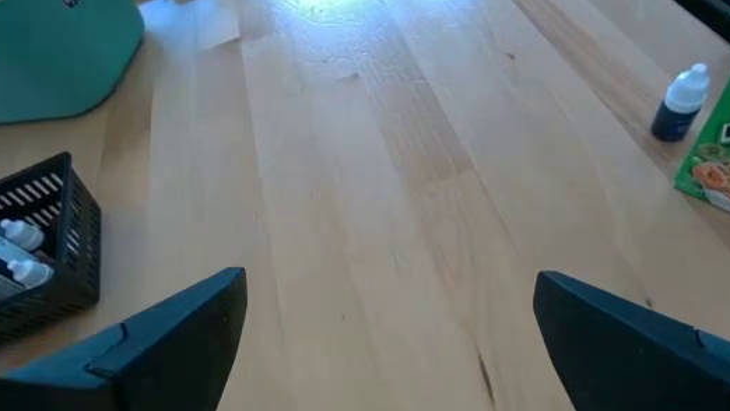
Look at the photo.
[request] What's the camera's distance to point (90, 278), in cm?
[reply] 29.5
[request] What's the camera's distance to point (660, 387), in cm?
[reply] 7.0
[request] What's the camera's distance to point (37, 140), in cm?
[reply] 42.5
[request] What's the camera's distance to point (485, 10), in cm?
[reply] 38.2
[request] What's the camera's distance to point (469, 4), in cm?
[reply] 39.1
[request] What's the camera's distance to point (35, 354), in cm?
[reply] 28.8
